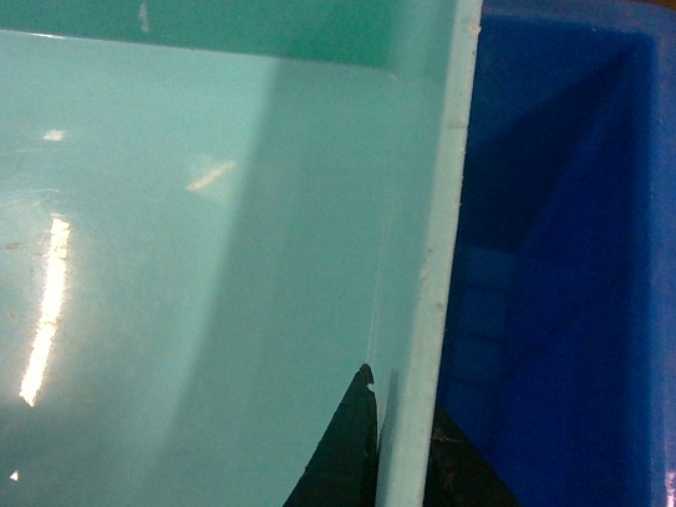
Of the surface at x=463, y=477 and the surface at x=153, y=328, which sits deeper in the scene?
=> For the surface at x=463, y=477 versus the surface at x=153, y=328, the deeper object is the surface at x=153, y=328.
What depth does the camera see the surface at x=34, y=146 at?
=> The surface at x=34, y=146 has a depth from the camera of 18.3 centimetres.
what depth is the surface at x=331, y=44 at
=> The camera sees the surface at x=331, y=44 at a depth of 18.1 centimetres.
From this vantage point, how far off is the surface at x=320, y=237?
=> Seen from the camera, the surface at x=320, y=237 lies at a depth of 17.2 centimetres.
